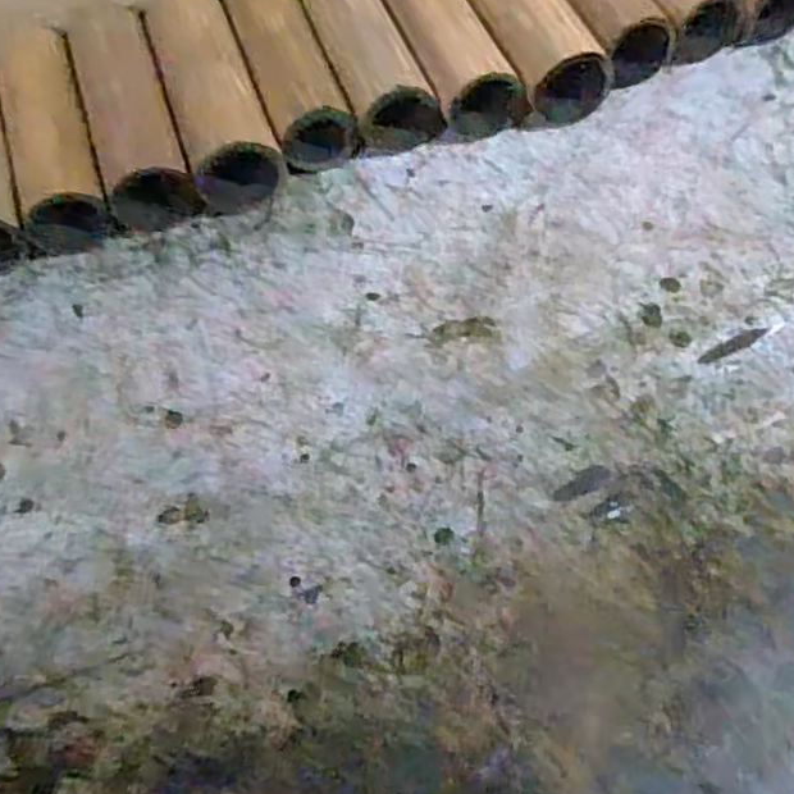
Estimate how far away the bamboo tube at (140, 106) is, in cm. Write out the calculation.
Edge pixels: (88, 9), (163, 229)
True span ≈ 15.7 cm
Apparent span = √((163 - 88)² + (229 - 9)²) = 232 px
Focal length ≈ 830 px
Distance = focal length · true span / apparent span = 830 · 15.7 / 232 = 56.2 cm
